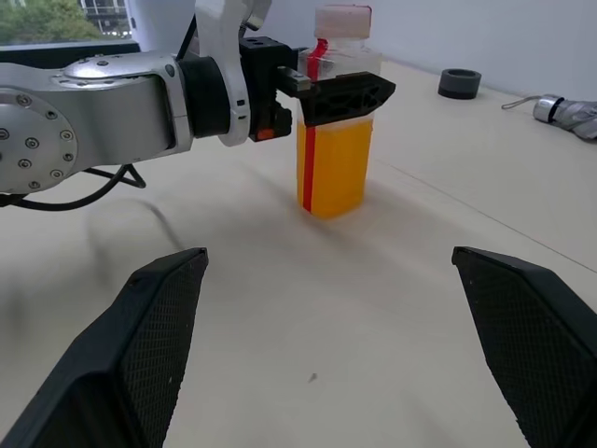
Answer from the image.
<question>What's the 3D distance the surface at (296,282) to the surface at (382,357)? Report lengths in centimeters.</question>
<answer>7.8 cm</answer>
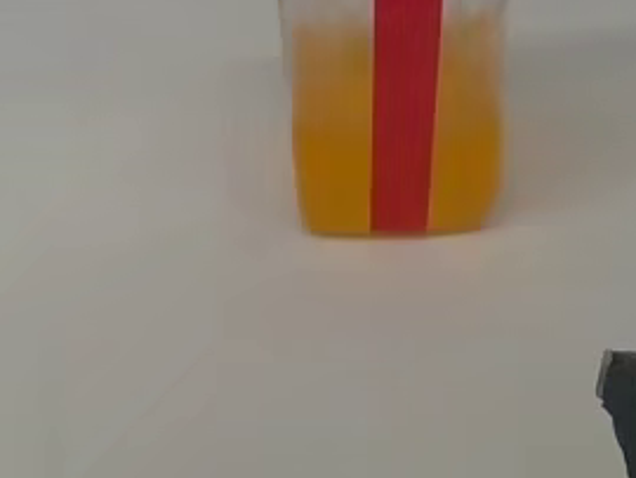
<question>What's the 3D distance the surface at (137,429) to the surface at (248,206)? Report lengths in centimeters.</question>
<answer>6.5 cm</answer>
